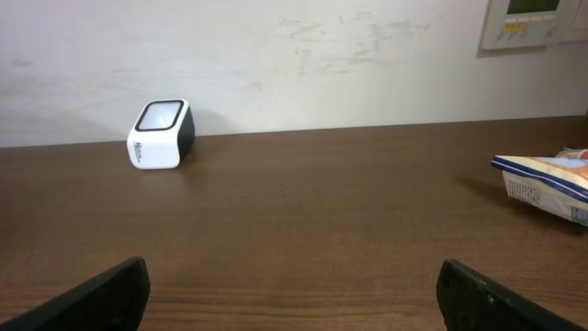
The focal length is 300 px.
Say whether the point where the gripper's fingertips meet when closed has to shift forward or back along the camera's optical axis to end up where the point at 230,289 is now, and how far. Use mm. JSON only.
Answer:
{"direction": "forward", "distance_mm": 199}

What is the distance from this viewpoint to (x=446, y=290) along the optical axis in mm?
89

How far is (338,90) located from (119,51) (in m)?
0.433

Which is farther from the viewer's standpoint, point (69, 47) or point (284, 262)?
point (69, 47)

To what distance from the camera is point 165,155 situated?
510mm

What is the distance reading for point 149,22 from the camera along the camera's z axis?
54.5 cm

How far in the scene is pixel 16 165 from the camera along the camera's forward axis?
1.898ft

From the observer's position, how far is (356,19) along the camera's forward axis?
53.4 cm

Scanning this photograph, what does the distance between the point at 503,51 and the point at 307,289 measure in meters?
0.573

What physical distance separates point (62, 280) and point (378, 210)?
1.218 feet

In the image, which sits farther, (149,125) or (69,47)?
(69,47)

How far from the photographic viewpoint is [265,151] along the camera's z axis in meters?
0.556

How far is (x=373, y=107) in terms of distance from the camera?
61.4cm

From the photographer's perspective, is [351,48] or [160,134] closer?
[160,134]

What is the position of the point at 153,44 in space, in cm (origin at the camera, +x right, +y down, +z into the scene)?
(-26.2, -22.8, 56.4)

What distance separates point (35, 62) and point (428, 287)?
77.7cm

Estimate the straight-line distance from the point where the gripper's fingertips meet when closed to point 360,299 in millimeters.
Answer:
211

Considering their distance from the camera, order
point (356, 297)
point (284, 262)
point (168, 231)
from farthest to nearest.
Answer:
point (168, 231)
point (284, 262)
point (356, 297)

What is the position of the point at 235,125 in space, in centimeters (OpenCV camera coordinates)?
(-12.0, -8.4, 64.2)

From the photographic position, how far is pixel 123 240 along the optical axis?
0.367 meters

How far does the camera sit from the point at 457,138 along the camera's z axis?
54.9 cm

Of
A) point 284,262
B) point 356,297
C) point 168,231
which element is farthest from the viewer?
point 168,231

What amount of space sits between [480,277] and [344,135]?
52.3 centimetres

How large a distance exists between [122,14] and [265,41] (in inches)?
10.36

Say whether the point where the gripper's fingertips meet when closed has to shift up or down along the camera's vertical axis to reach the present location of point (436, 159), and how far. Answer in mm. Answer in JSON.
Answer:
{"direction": "up", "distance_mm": 43}

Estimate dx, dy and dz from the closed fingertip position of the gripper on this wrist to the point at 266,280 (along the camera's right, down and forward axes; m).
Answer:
(-0.024, 0.082, 0.204)

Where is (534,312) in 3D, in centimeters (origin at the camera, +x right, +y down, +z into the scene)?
(5.1, 3.1, 6.2)
